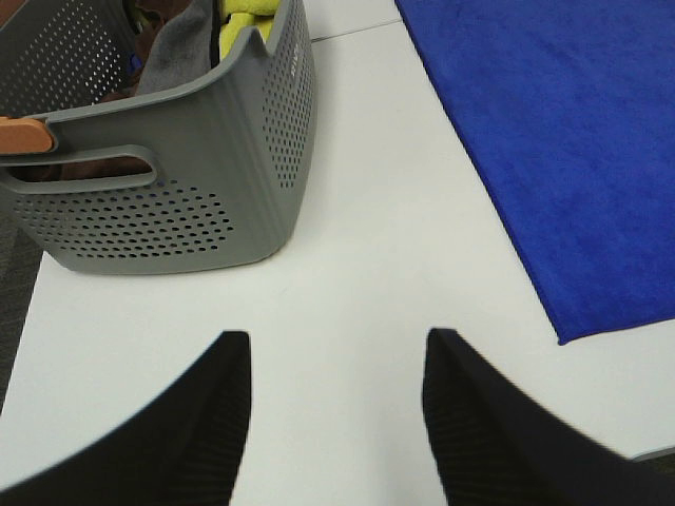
whether the laundry basket at (x=210, y=199) is farther from the viewer than point (x=347, y=222)
Yes or no? It may not be in the frame, in which case answer 'n/a'. No.
Now find how far point (x=289, y=378) is from point (x=575, y=30). It comes to 51.9 cm.
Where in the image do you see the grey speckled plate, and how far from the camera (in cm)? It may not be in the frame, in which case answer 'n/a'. n/a
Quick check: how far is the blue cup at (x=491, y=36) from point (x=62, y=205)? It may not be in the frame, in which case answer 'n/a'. n/a
